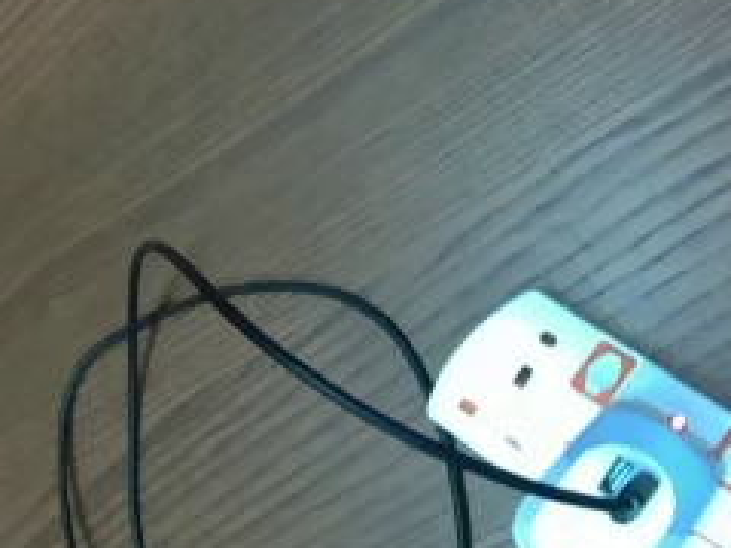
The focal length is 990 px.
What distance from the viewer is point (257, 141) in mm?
459

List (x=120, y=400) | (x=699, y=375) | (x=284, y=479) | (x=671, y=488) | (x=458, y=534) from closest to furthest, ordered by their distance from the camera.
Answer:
(x=671, y=488) < (x=699, y=375) < (x=458, y=534) < (x=284, y=479) < (x=120, y=400)

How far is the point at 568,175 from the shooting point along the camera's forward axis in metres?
0.409

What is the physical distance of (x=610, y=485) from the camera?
344mm

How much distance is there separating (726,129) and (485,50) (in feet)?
0.323

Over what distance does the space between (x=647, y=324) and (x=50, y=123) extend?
1.007 ft

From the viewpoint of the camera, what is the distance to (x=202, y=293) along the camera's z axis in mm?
467

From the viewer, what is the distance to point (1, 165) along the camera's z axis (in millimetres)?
513

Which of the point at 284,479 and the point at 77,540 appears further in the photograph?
the point at 77,540

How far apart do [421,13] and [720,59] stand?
120 mm

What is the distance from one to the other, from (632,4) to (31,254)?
0.309 m

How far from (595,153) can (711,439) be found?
0.387 ft

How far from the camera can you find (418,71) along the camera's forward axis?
1.420 ft

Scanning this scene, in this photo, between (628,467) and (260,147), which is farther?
(260,147)

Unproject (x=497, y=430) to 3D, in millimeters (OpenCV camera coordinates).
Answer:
(50, 61, 389)

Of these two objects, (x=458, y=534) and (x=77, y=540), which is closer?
(x=458, y=534)

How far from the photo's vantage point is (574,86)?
0.409m

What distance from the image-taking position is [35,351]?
0.502 m

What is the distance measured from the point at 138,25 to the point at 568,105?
0.212 metres

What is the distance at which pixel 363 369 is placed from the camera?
0.437 m

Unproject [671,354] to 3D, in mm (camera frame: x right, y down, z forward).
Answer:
(115, 31, 394)

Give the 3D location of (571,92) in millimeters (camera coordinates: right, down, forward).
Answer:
(80, -71, 410)

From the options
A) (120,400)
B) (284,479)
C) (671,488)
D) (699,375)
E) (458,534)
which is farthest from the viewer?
(120,400)
